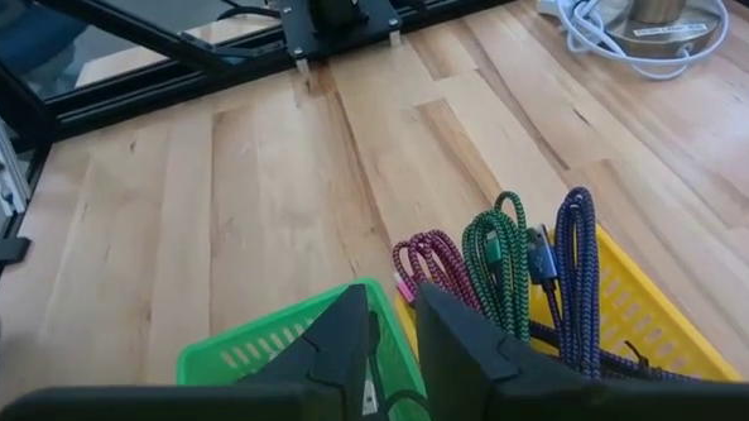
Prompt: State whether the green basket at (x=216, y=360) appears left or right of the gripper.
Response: Left.

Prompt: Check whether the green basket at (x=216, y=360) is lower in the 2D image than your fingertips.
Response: Yes.

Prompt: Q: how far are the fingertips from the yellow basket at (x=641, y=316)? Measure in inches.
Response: 5.8 in.

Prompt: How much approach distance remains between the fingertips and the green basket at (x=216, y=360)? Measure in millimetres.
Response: 86 mm.

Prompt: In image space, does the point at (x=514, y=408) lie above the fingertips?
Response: No.

